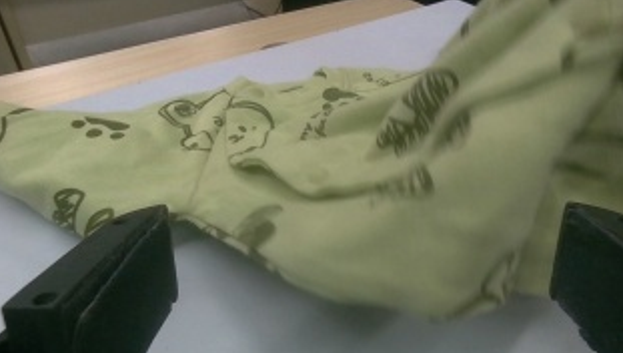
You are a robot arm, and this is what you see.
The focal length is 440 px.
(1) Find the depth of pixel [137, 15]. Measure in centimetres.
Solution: Pixel [137, 15] sits about 139.2 centimetres away.
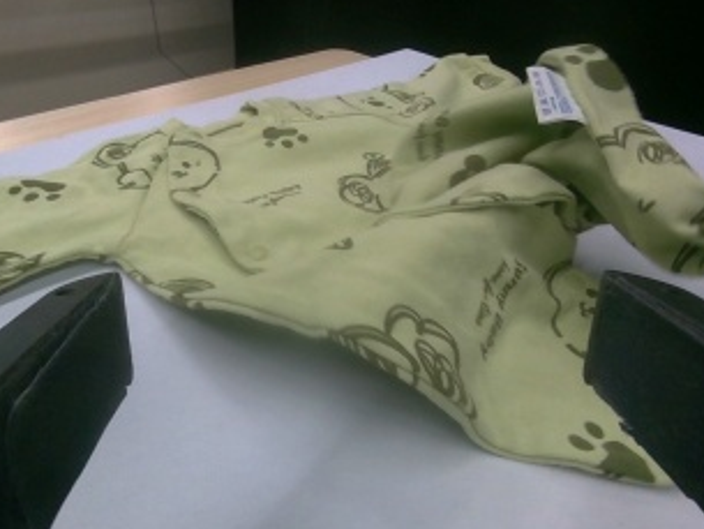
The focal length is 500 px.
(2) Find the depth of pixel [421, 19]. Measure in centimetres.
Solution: Pixel [421, 19] sits about 110.4 centimetres away.
